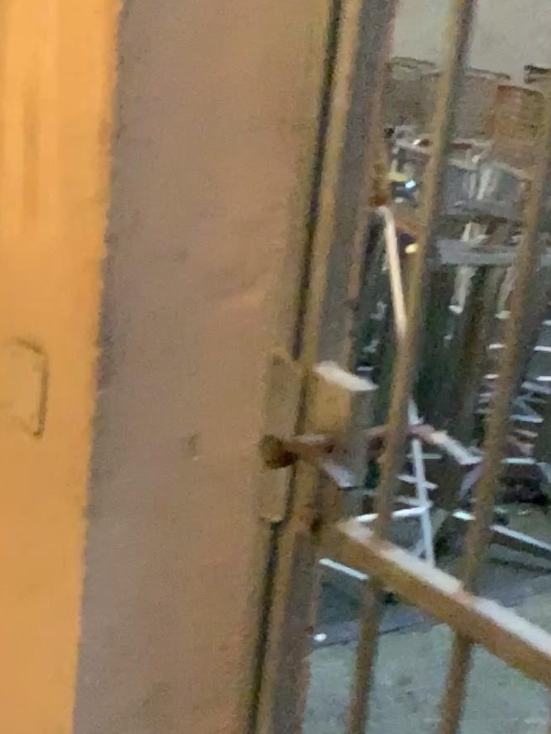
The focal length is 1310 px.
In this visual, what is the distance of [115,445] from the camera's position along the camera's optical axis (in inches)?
54.8

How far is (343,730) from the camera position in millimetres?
1281

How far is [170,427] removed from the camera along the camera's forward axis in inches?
55.8

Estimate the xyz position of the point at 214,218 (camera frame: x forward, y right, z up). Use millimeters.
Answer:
(1374, -63, 153)

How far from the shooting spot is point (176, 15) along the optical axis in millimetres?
1289

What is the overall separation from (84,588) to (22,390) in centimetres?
23

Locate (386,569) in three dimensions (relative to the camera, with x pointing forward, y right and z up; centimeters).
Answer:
(121, 10, -19)

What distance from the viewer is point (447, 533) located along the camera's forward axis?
278cm

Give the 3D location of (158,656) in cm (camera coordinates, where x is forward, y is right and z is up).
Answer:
(149, -13, -33)

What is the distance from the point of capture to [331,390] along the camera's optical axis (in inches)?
49.8

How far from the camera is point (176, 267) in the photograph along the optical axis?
1.37m

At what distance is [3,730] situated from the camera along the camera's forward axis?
1.56 metres

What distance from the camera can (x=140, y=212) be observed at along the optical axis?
1.33 metres
